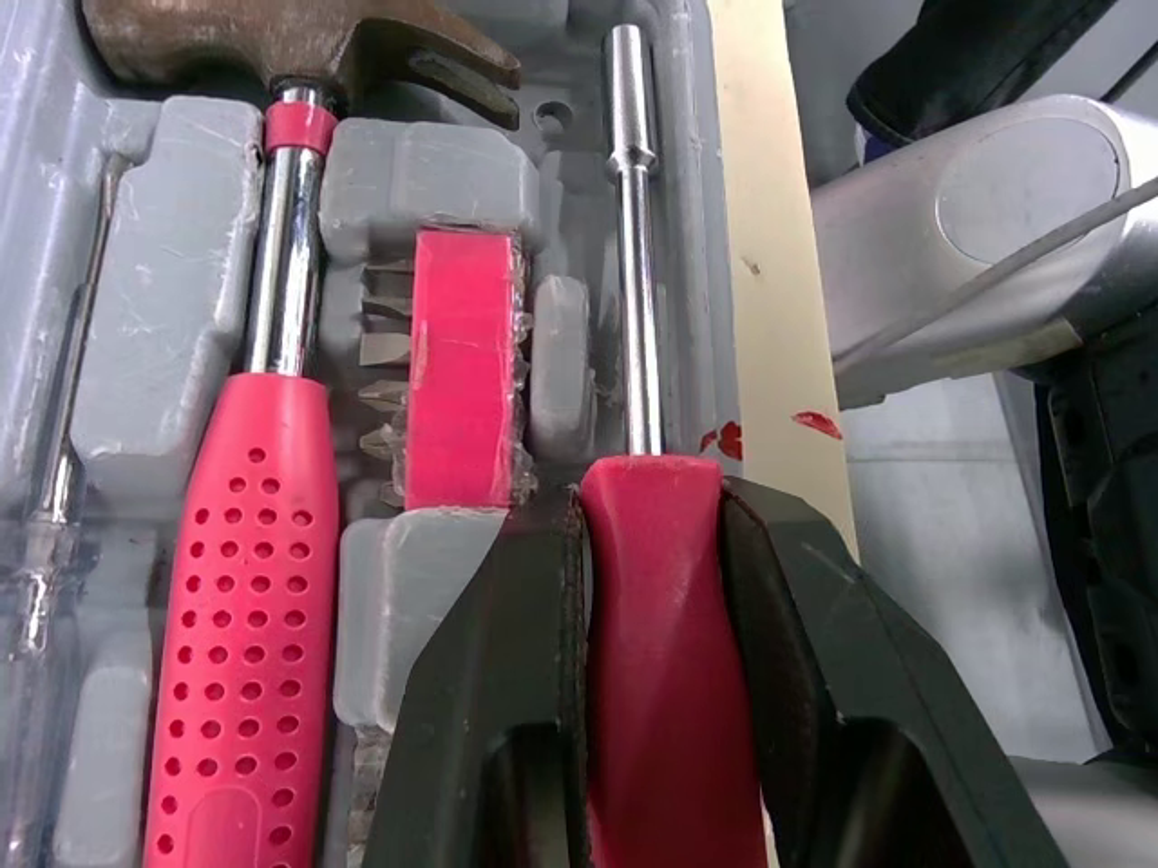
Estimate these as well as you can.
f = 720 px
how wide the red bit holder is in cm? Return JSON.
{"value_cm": 1.6}
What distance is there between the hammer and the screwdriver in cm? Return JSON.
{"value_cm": 5.6}
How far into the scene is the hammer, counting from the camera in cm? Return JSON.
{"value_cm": 10.9}
